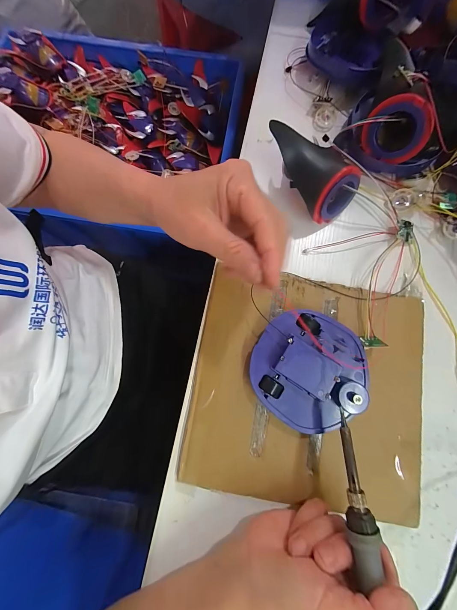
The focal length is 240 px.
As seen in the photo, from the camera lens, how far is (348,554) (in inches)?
7.38

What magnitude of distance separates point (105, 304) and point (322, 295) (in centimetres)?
27.0

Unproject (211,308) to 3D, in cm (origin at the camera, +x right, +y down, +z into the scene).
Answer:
(-1.8, 0.1, 26.8)

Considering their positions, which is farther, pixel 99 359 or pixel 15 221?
pixel 99 359

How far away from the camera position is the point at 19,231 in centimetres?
20.1

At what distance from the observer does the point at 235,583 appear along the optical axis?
19.1 cm

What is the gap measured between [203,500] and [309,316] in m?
0.204

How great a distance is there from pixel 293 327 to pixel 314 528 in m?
0.159

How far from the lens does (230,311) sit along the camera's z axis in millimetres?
265

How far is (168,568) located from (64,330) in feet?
0.782

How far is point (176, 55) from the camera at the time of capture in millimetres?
480

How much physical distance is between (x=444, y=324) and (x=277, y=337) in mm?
185

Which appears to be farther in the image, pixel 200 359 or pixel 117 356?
pixel 117 356

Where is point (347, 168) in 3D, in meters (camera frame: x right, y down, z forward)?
(0.115, -0.132, 0.223)

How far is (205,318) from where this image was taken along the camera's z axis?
26.8 cm

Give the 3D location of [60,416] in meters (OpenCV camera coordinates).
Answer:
(-0.184, 0.120, 0.282)

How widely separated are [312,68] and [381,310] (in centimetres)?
32.4

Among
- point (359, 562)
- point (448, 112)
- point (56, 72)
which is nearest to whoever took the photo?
point (359, 562)

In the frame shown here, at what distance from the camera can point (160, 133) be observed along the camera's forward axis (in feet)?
1.541

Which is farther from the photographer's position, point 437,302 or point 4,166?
point 437,302

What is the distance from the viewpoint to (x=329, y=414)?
0.236 meters

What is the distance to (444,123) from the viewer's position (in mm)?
245

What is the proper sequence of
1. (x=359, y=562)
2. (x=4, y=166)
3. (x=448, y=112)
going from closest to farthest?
(x=359, y=562) → (x=4, y=166) → (x=448, y=112)
